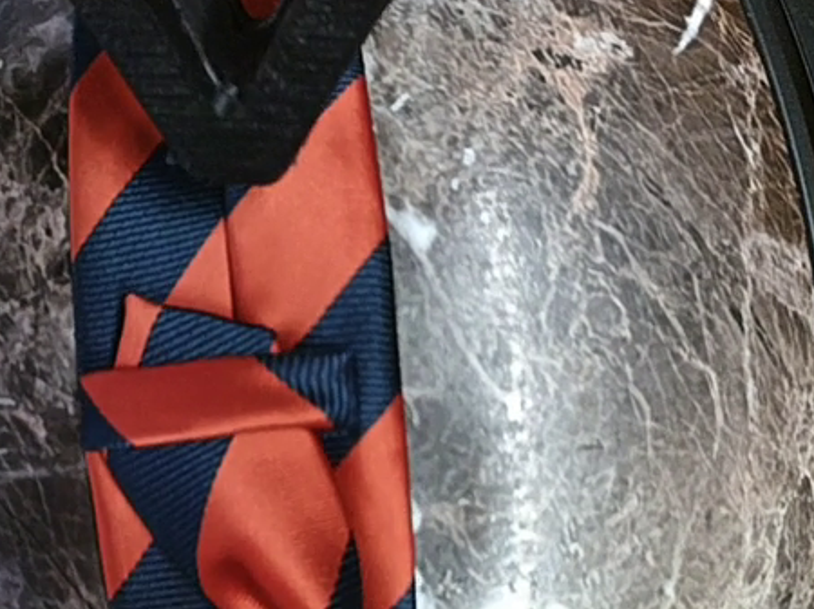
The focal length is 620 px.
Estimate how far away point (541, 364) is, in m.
0.112
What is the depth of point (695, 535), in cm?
11.0
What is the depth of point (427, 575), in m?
0.107
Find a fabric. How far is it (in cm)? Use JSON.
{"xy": [243, 432], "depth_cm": 9.0}
